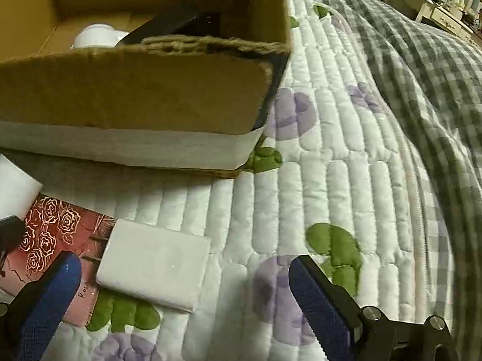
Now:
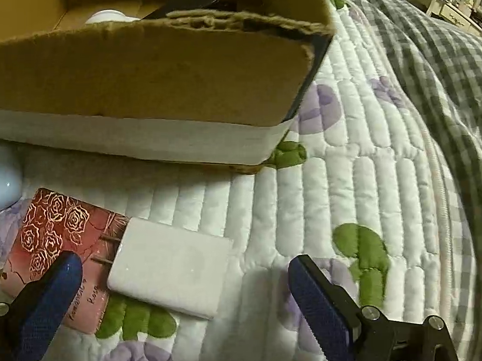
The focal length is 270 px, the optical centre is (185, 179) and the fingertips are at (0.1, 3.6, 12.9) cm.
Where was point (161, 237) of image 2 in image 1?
[146, 236]
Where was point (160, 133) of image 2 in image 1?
[145, 142]
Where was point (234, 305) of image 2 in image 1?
[213, 299]
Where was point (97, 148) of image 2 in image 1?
[89, 155]
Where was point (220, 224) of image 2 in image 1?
[201, 224]
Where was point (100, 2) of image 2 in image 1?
[93, 13]
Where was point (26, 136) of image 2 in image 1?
[24, 145]
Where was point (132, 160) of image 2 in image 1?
[122, 166]
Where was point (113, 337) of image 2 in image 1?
[102, 330]
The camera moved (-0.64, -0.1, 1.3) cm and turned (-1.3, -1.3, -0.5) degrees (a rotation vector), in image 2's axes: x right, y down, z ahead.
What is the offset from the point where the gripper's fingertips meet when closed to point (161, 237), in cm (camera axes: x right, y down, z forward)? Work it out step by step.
In image 1: (146, 236)
Lens distortion: small
Corrected for the turn = (146, 236) rotated by (1.3, 1.3, 0.5) degrees = (152, 229)
Shift in x = 152 − 161 = -9 px, too small to triangulate
Depth by eye ≈ 12.4 cm
Right of the camera = (x − centre x) × depth ÷ focal length = (161 − 185) × 12.4 ÷ 270 = -1.1 cm
Down from the camera = (y − centre y) × depth ÷ focal length = (237 − 179) × 12.4 ÷ 270 = 2.7 cm
From the fingertips = (right, down, depth) − fingertips = (-1.1, 2.7, 12.4) − (0.1, 3.6, 12.9) = (-1.2, -0.9, -0.5) cm
If I closed now, would that point be between the fingertips? maybe
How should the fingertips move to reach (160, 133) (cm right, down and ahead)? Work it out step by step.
In image 1: (145, 142)
Lens distortion: small
Corrected for the turn = (145, 142) rotated by (1.3, 1.3, 0.5) degrees = (151, 136)
Shift in x = 151 − 160 = -9 px, too small to triangulate
Depth by eye ≈ 11.9 cm
Right of the camera = (x − centre x) × depth ÷ focal length = (160 − 185) × 11.9 ÷ 270 = -1.1 cm
Down from the camera = (y − centre y) × depth ÷ focal length = (133 − 179) × 11.9 ÷ 270 = -2.0 cm
From the fingertips = (right, down, depth) − fingertips = (-1.1, -2.0, 11.9) − (0.1, 3.6, 12.9) = (-1.2, -5.6, -1.0) cm
If I closed now, would that point be between the fingertips? no
